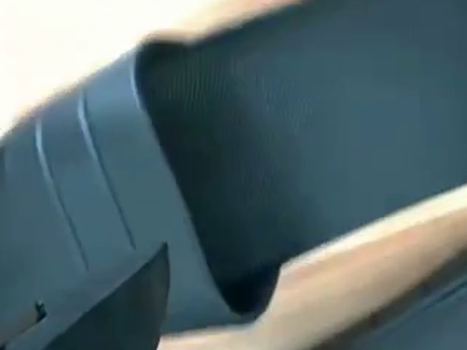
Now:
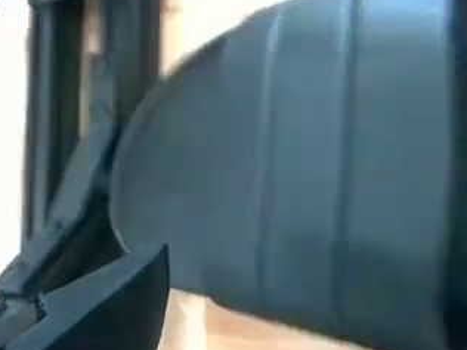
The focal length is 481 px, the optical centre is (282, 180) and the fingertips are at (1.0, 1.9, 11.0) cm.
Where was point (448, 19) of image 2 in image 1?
[141, 99]
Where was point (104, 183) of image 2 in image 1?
out of view
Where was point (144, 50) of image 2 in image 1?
out of view
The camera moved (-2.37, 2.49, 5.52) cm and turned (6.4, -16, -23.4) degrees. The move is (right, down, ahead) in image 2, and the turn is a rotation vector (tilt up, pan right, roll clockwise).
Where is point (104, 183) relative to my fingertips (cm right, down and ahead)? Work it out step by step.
Same point in image 1: out of view, so can't triangulate
Depth ~ 19.8 cm
Right of the camera = (x - centre x) * depth / focal length = (104 - 282) * 19.8 / 481 = -7.3 cm
Down from the camera = (y - centre y) * depth / focal length = (183 - 180) * 19.8 / 481 = 0.1 cm
Offset = (right, down, depth) - fingertips = (-7.3, 0.1, 19.8) - (1.0, 1.9, 11.0) = (-8.3, -1.8, 8.8) cm
Between the fingers? no
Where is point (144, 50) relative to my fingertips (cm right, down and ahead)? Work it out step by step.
Same point in image 1: out of view, so can't triangulate
Depth ~ 21.4 cm
Right of the camera = (x - centre x) * depth / focal length = (144 - 282) * 21.4 / 481 = -6.1 cm
Down from the camera = (y - centre y) * depth / focal length = (50 - 180) * 21.4 / 481 = -5.8 cm
Offset = (right, down, depth) - fingertips = (-6.1, -5.8, 21.4) - (1.0, 1.9, 11.0) = (-7.1, -7.7, 10.4) cm
Between the fingers? no
